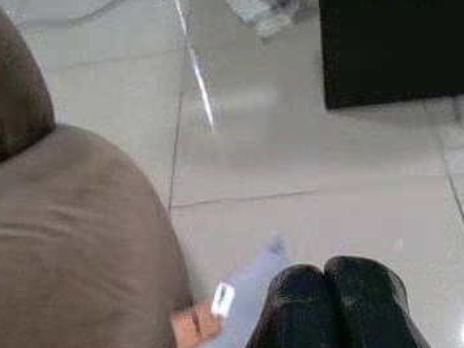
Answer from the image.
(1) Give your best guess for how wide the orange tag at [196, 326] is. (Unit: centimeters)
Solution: 4.6 cm.
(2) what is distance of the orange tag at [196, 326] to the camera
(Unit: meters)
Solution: 0.493 m.
